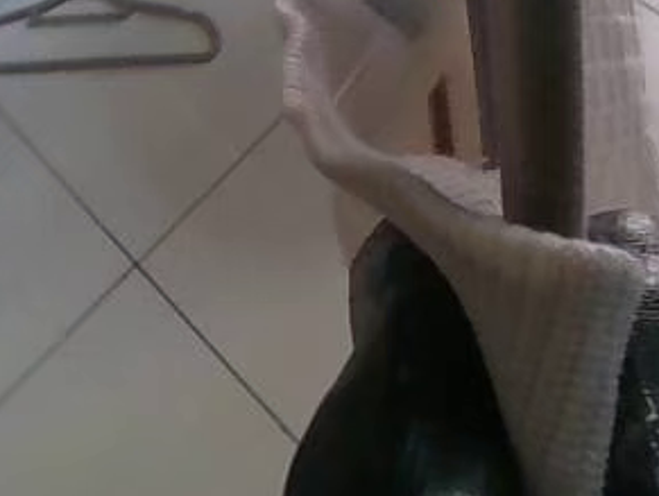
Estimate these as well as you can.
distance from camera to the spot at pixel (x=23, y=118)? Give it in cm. It's roughly 110.7 centimetres from the lens.
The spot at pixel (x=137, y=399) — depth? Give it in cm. Roughly 93.2 centimetres from the viewpoint.
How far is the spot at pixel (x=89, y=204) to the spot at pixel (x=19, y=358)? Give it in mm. Roughly 172 millimetres.
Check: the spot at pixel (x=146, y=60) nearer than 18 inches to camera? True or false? False.
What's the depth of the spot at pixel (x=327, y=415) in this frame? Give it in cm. Maybe 6.8 centimetres.
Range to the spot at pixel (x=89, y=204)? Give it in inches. 40.5 inches, roughly.
